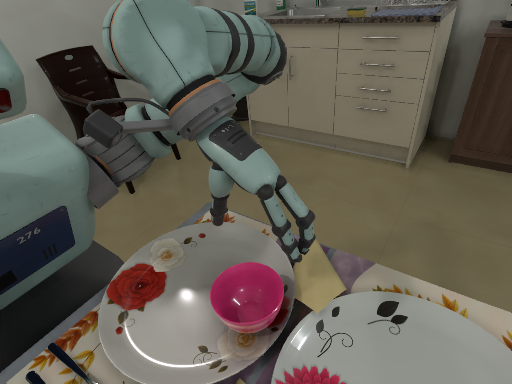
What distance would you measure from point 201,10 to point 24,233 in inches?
15.38

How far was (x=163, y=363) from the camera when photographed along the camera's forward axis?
0.414 metres

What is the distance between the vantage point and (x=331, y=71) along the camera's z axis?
80.32 inches

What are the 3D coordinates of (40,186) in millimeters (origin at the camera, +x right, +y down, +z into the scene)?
(-311, -8, 448)

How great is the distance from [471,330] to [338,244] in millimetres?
1190

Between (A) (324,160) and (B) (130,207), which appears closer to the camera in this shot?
(B) (130,207)

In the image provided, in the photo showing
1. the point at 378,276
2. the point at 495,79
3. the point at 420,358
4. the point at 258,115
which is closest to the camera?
the point at 420,358

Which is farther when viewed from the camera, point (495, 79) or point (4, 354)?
point (495, 79)

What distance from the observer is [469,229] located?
1.584 metres

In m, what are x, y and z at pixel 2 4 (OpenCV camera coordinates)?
(-1.497, -1.107, 1.834)

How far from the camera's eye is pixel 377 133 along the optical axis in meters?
2.083

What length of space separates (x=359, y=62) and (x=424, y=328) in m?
1.833

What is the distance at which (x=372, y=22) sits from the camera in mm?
1728

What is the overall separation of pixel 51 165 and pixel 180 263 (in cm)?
25.7

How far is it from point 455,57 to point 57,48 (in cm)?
271.3

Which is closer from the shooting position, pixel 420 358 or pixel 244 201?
pixel 420 358

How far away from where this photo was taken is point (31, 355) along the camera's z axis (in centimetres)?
44.6

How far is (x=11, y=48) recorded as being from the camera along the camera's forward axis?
1.922m

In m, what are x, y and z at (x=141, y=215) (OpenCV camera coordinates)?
(-0.712, 0.146, 1.930)

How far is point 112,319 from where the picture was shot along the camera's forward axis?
1.538 ft

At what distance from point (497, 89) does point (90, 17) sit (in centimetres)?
269.3

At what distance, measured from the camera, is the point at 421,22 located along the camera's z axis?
163.6 cm

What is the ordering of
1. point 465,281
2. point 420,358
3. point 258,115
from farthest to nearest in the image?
1. point 258,115
2. point 465,281
3. point 420,358
